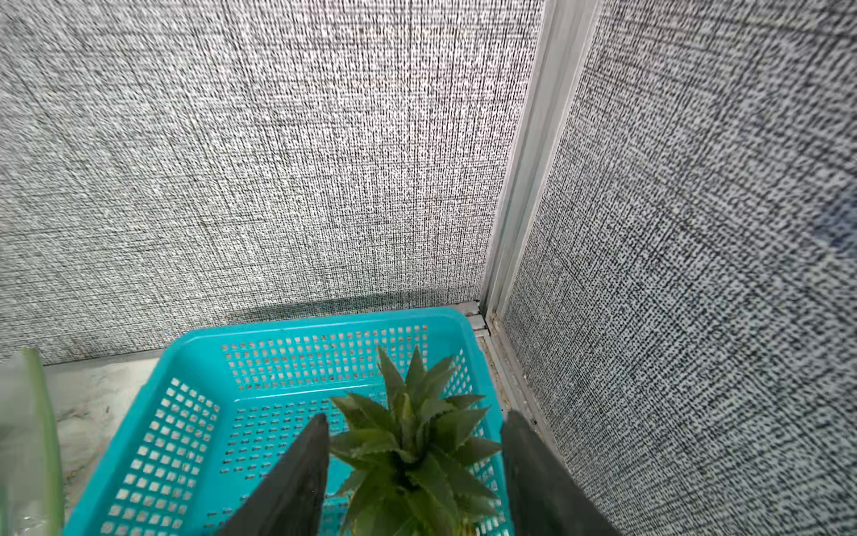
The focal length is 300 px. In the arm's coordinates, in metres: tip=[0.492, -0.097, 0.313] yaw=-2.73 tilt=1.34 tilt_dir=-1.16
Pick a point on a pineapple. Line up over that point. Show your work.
Pineapple: at (409, 447)
Where the gripper would land: (415, 515)
Offset right in the picture ≈ -0.004 m
Offset up in the picture ≈ 0.024 m
Picture right, in the arm's axes = (cos(yaw), sin(yaw)) = (cos(-2.73), sin(-2.73)) = (-0.916, -0.400)
Picture up, in the arm's axes = (-sin(yaw), cos(yaw)) = (0.400, -0.916)
Move = offset right · picture right + offset up · picture up = -0.004 · (-0.916, -0.400) + 0.024 · (0.400, -0.916) = (0.013, -0.020) m
Goal = tip + move = (0.492, -0.097) + (0.013, -0.020) = (0.505, -0.117) m
Distance to move = √(0.013² + (-0.020)²) = 0.024 m
Lined up already (within 0.02 m)? 0.024 ≥ 0.02, so no
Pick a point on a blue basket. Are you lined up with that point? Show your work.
Blue basket: at (239, 384)
Where the gripper would land: (415, 515)
Offset right in the picture ≈ -0.227 m
Offset up in the picture ≈ 0.160 m
Picture right, in the arm's axes = (cos(yaw), sin(yaw)) = (cos(-2.73), sin(-2.73)) = (-0.916, -0.400)
Picture up, in the arm's axes = (-sin(yaw), cos(yaw)) = (0.400, -0.916)
Move = offset right · picture right + offset up · picture up = -0.227 · (-0.916, -0.400) + 0.160 · (0.400, -0.916) = (0.272, -0.056) m
Goal = tip + move = (0.492, -0.097) + (0.272, -0.056) = (0.764, -0.153) m
Distance to move = √(0.272² + (-0.056)²) = 0.278 m
Lined up (within 0.02 m)? 0.278 ≥ 0.02, so no
